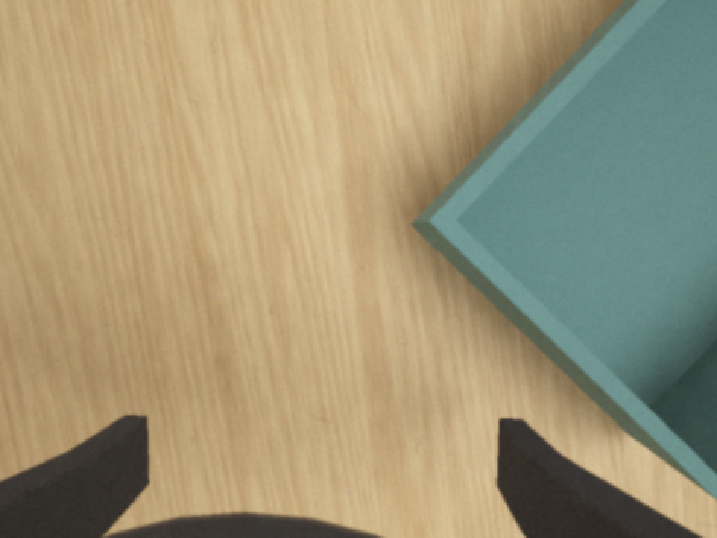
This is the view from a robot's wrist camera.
| distance between the tray at pixel (632, 225) and point (407, 193) | 2.8 in |
| viewer distance to the tray at pixel (632, 225) | 6.0 in |
| Euclidean point (416, 142)–point (190, 139) | 2.8 in |
| dist point (259, 502) to point (380, 85) | 5.6 in |
